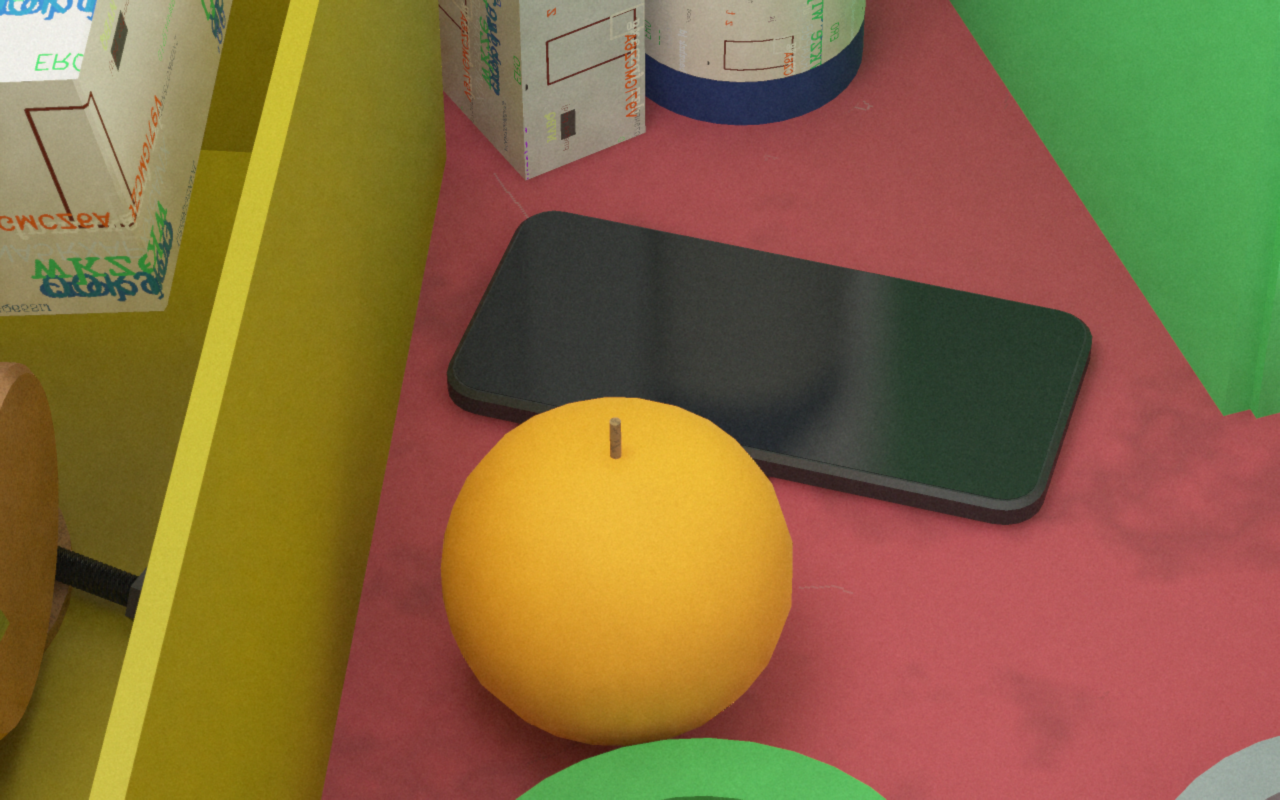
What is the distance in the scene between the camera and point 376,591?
896 millimetres

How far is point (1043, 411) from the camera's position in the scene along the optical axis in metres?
0.926

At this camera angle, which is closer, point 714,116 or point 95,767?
point 95,767

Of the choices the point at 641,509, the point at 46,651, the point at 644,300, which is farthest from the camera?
the point at 644,300

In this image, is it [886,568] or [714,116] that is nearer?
[886,568]

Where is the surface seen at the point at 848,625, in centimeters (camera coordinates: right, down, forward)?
(4.8, 5.2, 88.7)

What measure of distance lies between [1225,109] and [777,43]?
15.0 centimetres

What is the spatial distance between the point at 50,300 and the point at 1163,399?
11.48 inches

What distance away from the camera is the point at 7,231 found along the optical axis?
2.553 feet

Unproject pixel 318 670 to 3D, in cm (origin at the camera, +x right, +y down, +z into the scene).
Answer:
(-7.0, 5.9, 83.5)

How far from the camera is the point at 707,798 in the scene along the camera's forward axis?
0.820 metres

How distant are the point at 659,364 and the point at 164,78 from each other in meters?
0.186

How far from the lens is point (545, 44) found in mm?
974

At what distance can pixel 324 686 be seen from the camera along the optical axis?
845 mm

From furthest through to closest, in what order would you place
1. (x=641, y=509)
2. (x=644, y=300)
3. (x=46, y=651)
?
(x=644, y=300), (x=46, y=651), (x=641, y=509)

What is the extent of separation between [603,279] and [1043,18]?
0.136m

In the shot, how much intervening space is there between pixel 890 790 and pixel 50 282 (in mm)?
218

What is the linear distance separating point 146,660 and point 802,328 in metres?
0.328

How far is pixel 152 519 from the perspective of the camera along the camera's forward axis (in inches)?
35.79

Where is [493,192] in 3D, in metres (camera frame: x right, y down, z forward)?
(-0.038, -0.054, 0.999)

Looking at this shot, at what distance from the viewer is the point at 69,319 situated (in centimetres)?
96.0

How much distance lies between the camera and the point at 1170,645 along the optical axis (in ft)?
2.894
